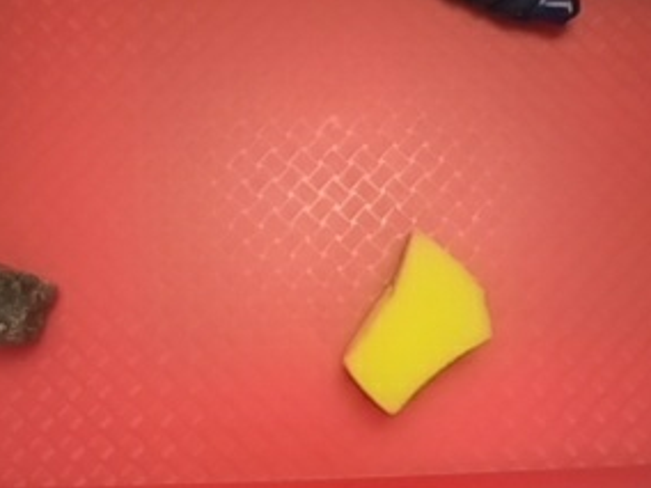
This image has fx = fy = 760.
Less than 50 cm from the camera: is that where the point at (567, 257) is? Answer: Yep
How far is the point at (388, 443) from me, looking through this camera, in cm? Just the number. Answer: 28
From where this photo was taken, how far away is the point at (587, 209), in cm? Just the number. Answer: 30
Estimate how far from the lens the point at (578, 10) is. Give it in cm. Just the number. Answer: 30
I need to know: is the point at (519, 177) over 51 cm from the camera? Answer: Nope
